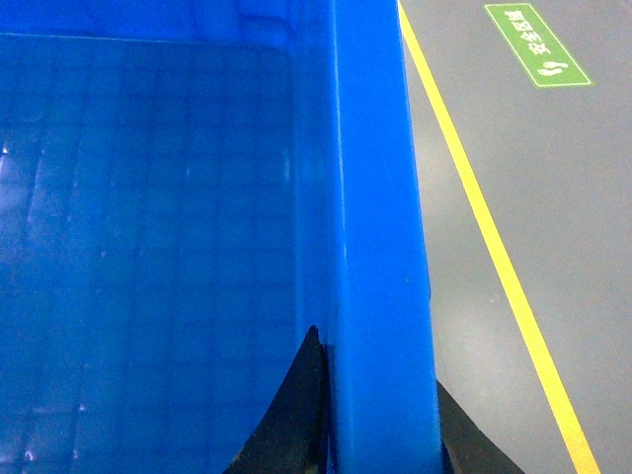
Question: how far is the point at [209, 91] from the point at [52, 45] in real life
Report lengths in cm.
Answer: 10.6 centimeters

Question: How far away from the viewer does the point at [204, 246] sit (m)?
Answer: 0.229 meters

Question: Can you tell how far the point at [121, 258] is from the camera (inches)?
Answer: 8.8 inches

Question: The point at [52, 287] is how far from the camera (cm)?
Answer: 21.6 centimeters

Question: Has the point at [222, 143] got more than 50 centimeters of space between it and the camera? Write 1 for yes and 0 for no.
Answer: 0

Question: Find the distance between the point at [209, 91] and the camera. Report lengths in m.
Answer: 0.255 meters

